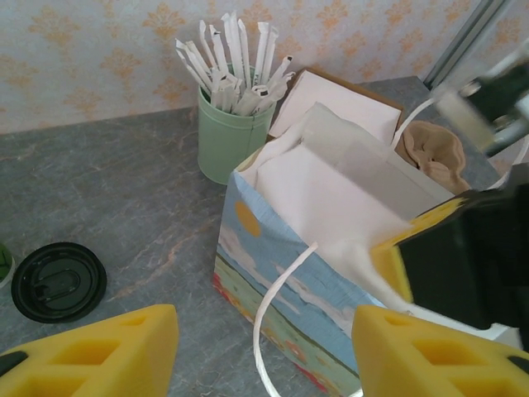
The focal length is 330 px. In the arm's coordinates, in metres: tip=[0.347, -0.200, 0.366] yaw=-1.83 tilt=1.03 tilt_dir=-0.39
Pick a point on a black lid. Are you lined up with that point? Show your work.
Black lid: pixel (59, 283)
Where the gripper would land if lowered straight down: (208, 382)
Error right in the image ≈ -0.182 m
Error up in the image ≈ 0.098 m
Image right, in the arm's axes = (cos(yaw), sin(yaw)) = (cos(-1.83), sin(-1.83)) = (-0.256, -0.967)
Image up, in the arm's axes = (-sin(yaw), cos(yaw)) = (0.967, -0.256)
Move = error right × image right + error up × image up = -0.182 × (-0.256, -0.967) + 0.098 × (0.967, -0.256) = (0.141, 0.151) m
New position = tip + move = (0.347, -0.200) + (0.141, 0.151) = (0.488, -0.049) m
Distance to move = √(0.141² + 0.151²) = 0.207 m
Lined up (within 0.02 m)? 0.207 ≥ 0.02, so no
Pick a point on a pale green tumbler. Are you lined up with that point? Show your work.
Pale green tumbler: pixel (228, 136)
Where the gripper would land if lowered straight down: (208, 382)
Error right in the image ≈ -0.002 m
Error up in the image ≈ 0.284 m
Image right, in the arm's axes = (cos(yaw), sin(yaw)) = (cos(-1.83), sin(-1.83)) = (-0.256, -0.967)
Image up, in the arm's axes = (-sin(yaw), cos(yaw)) = (0.967, -0.256)
Move = error right × image right + error up × image up = -0.002 × (-0.256, -0.967) + 0.284 × (0.967, -0.256) = (0.275, -0.071) m
New position = tip + move = (0.347, -0.200) + (0.275, -0.071) = (0.622, -0.271) m
Distance to move = √(0.275² + (-0.071)²) = 0.284 m
Lined up (within 0.02 m)? 0.284 ≥ 0.02, so no
